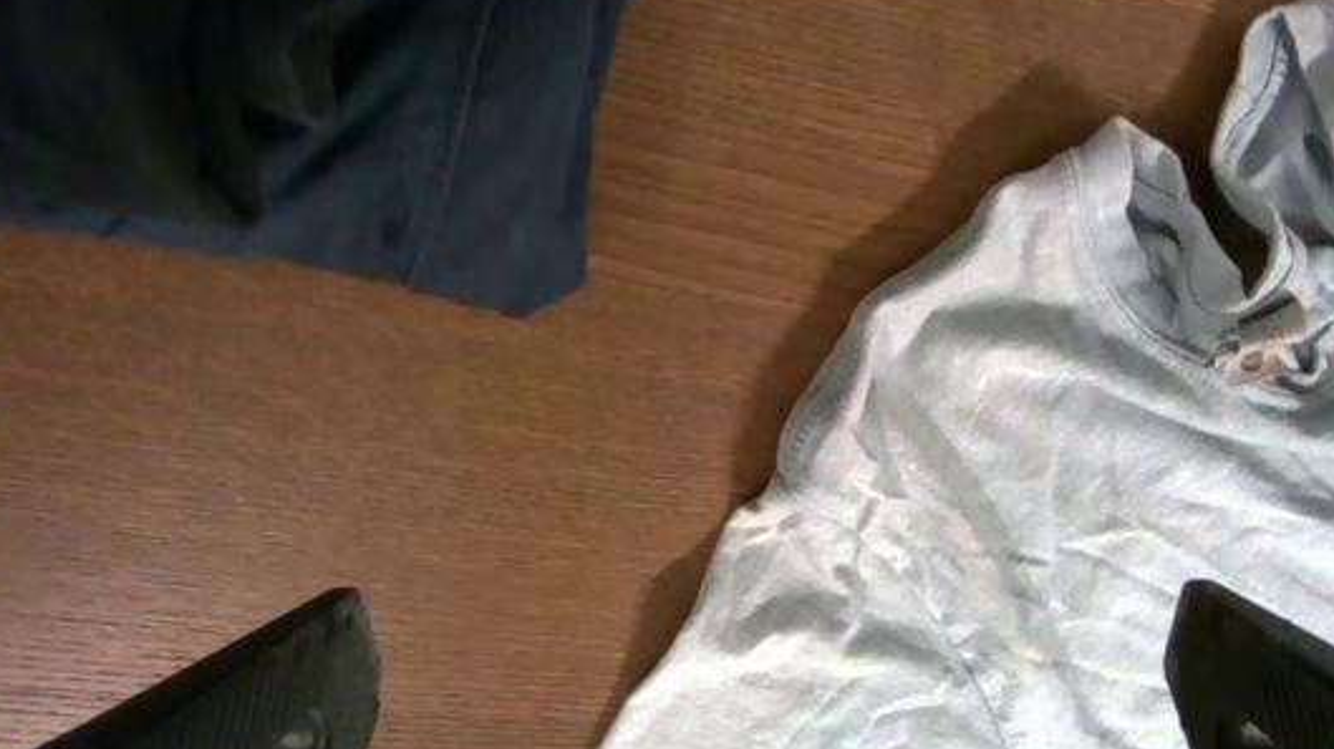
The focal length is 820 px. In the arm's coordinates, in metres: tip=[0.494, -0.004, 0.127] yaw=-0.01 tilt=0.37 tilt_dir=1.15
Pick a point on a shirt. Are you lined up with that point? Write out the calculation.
Shirt: pixel (1105, 424)
Spot straight below the gripper: (700, 405)
Error right in the picture ~ 0.121 m
Error up in the picture ~ -0.008 m
Picture right, in the arm's axes = (cos(yaw), sin(yaw)) = (cos(-0.01), sin(-0.01)) = (1.000, -0.010)
Picture up, in the arm's axes = (-sin(yaw), cos(yaw)) = (0.010, 1.000)
Move = error right * picture right + error up * picture up = 0.121 * (1.000, -0.010) + (-0.008) * (0.010, 1.000) = (0.121, -0.009) m
New position = tip + move = (0.494, -0.004) + (0.121, -0.009) = (0.615, -0.013) m
Length of the move = sqrt(0.121**2 + (-0.009)**2) = 0.121 m
Lined up (within 0.02 m)? 0.121 >= 0.02, so no
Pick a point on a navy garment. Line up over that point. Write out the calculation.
Navy garment: pixel (427, 185)
Spot straight below the gripper: (700, 405)
Error right in the picture ~ -0.059 m
Error up in the picture ~ 0.055 m
Picture right, in the arm's axes = (cos(yaw), sin(yaw)) = (cos(-0.01), sin(-0.01)) = (1.000, -0.010)
Picture up, in the arm's axes = (-sin(yaw), cos(yaw)) = (0.010, 1.000)
Move = error right * picture right + error up * picture up = -0.059 * (1.000, -0.010) + 0.055 * (0.010, 1.000) = (-0.058, 0.056) m
New position = tip + move = (0.494, -0.004) + (-0.058, 0.056) = (0.436, 0.052) m
Length of the move = sqrt((-0.058)**2 + 0.056**2) = 0.081 m
Lined up to begin with (within 0.02 m)? 0.081 >= 0.02, so no
